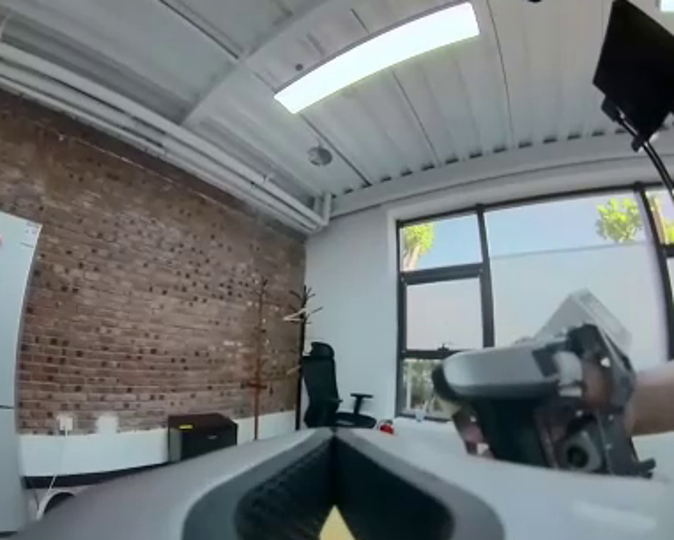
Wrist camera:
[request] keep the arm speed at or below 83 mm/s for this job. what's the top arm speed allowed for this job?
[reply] 83 mm/s
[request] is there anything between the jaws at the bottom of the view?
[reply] a small yellow pointed shape shows between them, but it's not clear if it's being held.
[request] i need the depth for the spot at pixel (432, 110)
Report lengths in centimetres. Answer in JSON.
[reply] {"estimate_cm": 191}
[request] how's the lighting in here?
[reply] bright, with daylight and ceiling lights
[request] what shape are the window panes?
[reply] roughly rectangular
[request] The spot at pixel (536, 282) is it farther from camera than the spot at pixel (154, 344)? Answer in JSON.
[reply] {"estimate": true}
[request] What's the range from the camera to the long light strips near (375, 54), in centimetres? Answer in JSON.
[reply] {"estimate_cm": 118}
